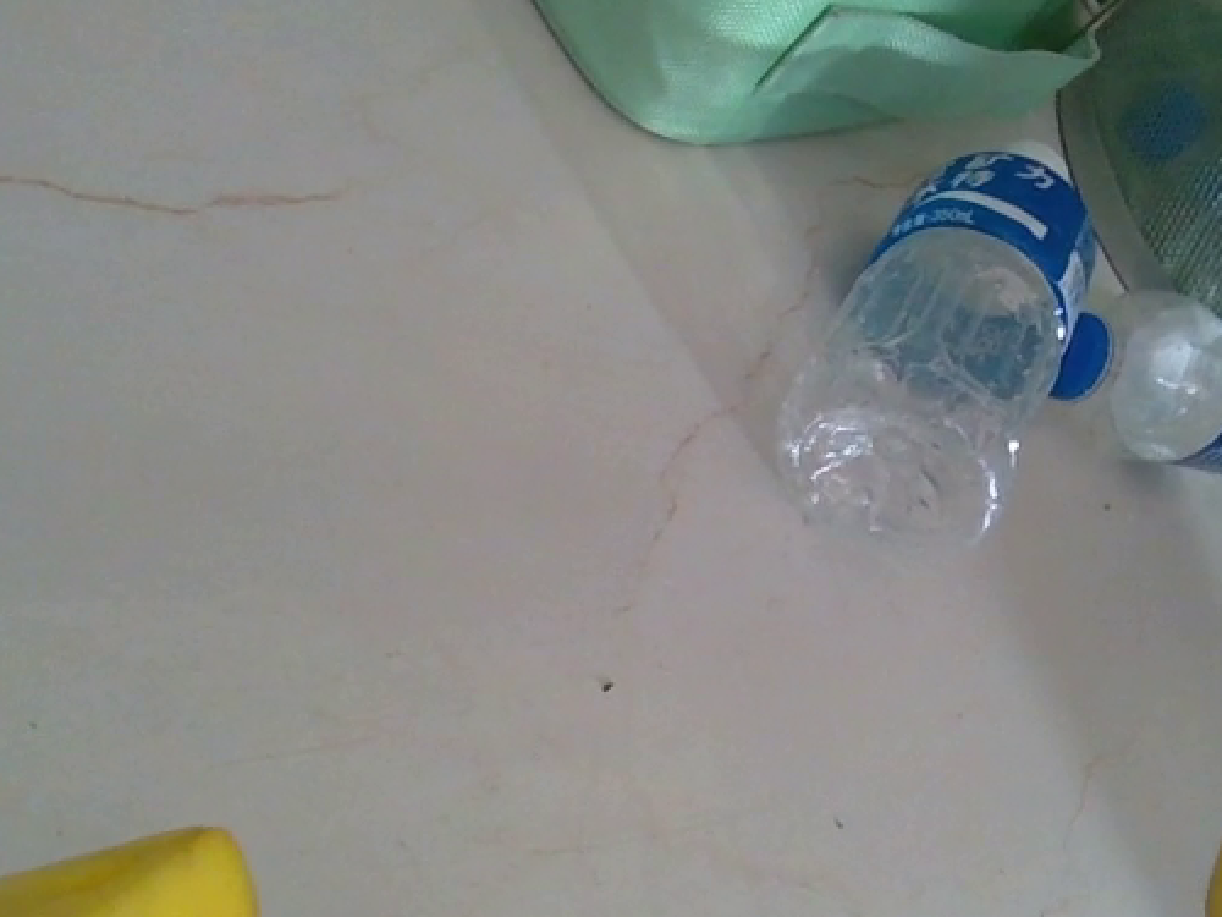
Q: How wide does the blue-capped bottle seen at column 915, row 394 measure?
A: The blue-capped bottle seen at column 915, row 394 is approximately 6.2cm in width.
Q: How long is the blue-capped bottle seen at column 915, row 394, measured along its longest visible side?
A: The overall length of the blue-capped bottle seen at column 915, row 394 works out to 12.6cm.
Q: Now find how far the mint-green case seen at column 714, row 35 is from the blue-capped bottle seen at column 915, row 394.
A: The mint-green case seen at column 714, row 35 lies at a distance from the blue-capped bottle seen at column 915, row 394 of about 11.0cm.
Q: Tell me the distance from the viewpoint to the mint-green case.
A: Along the camera's viewing axis, the mint-green case is 24.9cm out.
